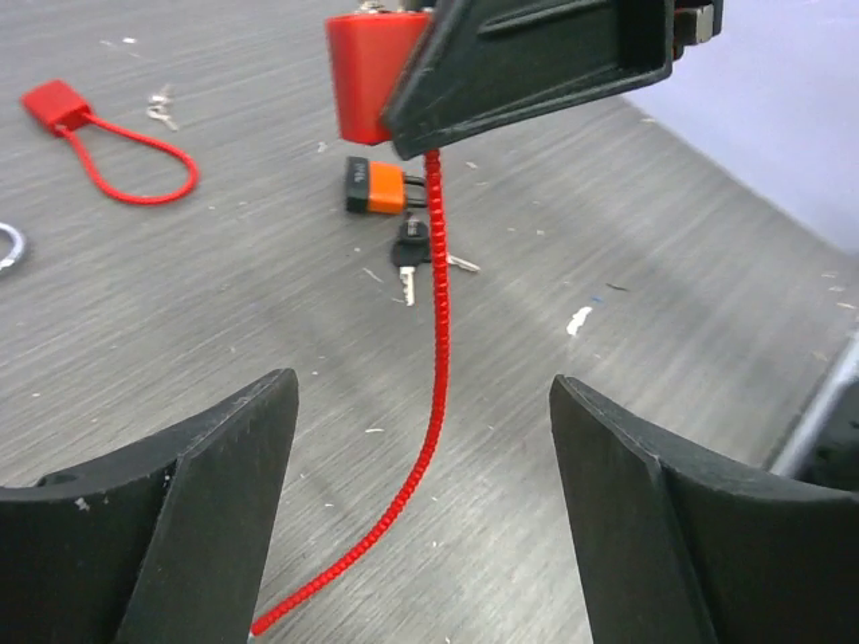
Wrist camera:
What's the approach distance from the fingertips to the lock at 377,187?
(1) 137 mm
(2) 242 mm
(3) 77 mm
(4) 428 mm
2
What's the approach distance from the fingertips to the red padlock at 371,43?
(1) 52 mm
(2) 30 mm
1
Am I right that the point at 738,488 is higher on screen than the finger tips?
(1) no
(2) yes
1
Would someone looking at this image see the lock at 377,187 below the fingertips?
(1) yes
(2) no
2
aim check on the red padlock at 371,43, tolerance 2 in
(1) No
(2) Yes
1
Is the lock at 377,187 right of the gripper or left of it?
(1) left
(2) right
1
